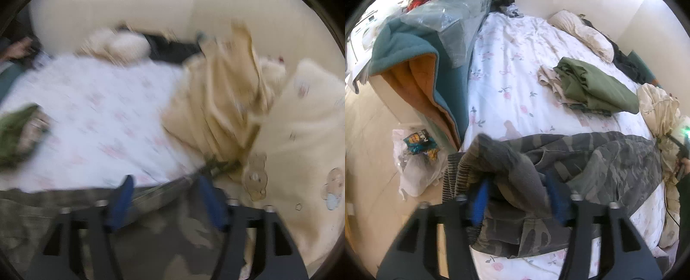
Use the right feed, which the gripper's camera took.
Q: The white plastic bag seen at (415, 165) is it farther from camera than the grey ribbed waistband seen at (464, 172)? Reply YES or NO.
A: YES
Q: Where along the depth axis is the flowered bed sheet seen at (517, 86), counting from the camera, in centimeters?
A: It's about 28.3 cm away.
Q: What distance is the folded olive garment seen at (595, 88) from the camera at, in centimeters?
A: It's 24.4 cm away.
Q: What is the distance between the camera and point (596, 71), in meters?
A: Approximately 0.268 m.
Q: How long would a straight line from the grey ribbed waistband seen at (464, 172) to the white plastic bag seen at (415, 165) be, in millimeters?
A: Just about 538 mm.
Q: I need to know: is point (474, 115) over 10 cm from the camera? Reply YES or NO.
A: YES
